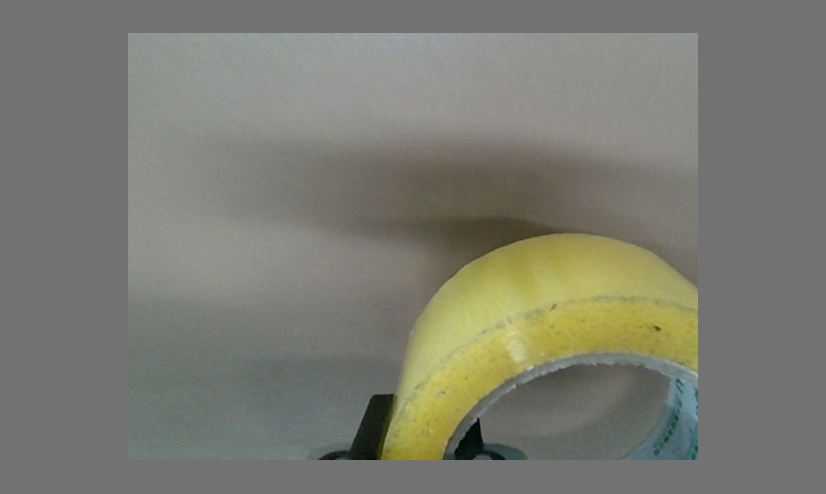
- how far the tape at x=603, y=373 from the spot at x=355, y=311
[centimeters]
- Approximately 10.3 cm
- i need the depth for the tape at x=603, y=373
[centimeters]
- Approximately 19.7 cm
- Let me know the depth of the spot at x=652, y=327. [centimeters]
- Approximately 11.1 cm
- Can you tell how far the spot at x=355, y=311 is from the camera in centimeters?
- Approximately 19.1 cm
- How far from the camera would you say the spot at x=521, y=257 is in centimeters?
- Approximately 14.9 cm
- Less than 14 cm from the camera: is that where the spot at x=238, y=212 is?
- No
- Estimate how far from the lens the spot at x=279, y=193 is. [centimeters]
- Approximately 17.5 cm
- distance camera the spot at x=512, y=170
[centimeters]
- Approximately 17.0 cm
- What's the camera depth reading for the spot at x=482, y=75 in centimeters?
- Approximately 15.9 cm
